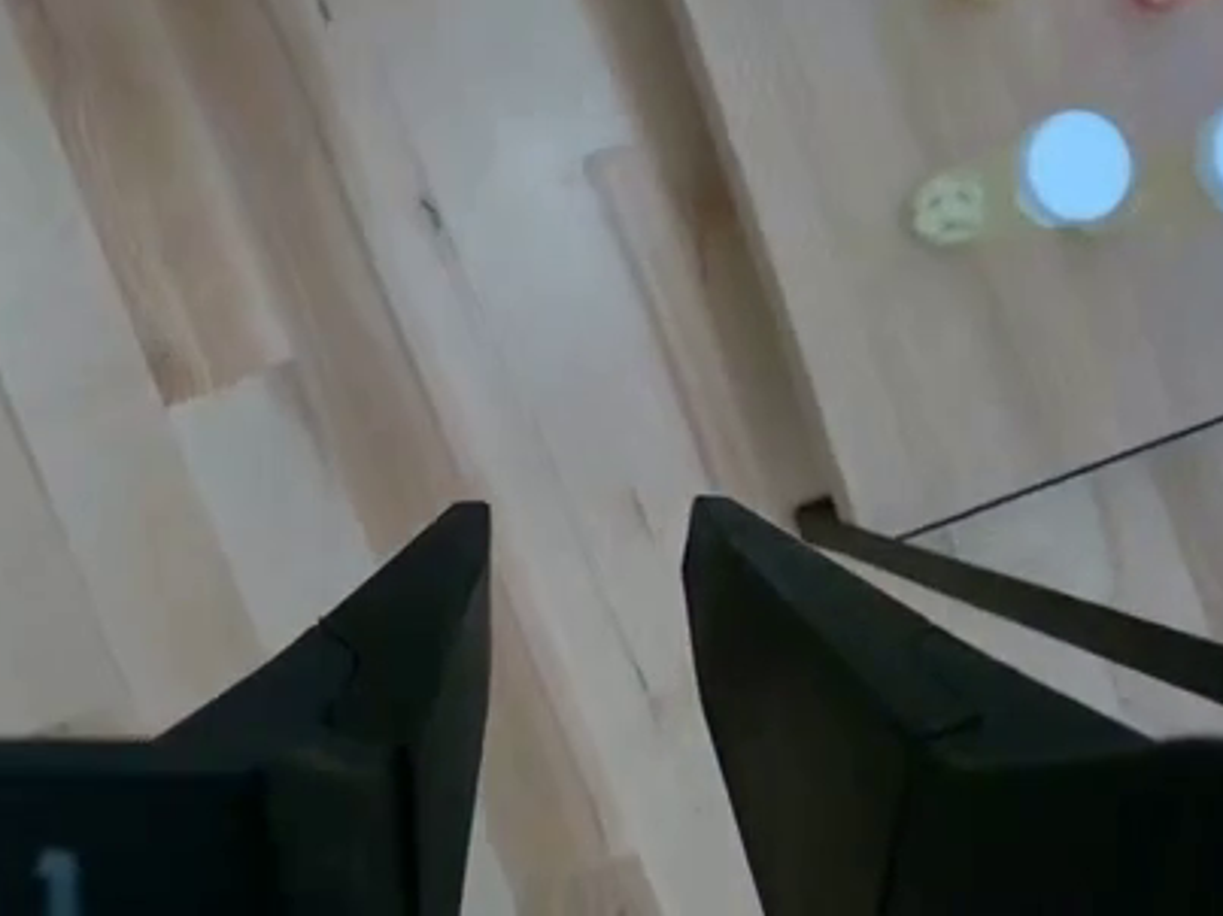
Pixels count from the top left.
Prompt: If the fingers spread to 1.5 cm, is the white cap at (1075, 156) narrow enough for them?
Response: nope

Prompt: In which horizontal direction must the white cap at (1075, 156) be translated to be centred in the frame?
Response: left

